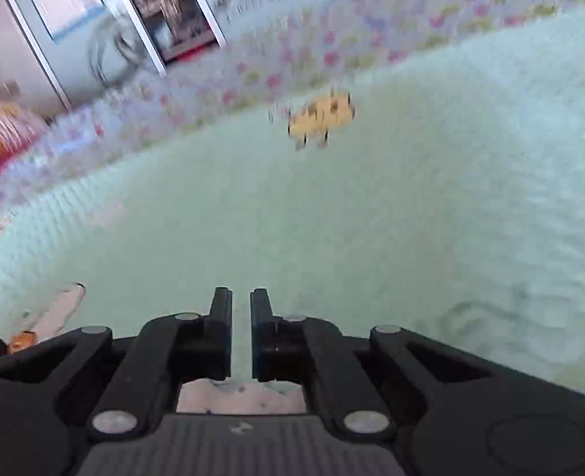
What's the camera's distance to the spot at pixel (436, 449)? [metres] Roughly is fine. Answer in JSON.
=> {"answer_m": 0.05}
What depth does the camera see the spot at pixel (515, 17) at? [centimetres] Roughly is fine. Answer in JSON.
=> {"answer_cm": 47}
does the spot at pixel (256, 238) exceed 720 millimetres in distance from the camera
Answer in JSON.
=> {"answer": false}
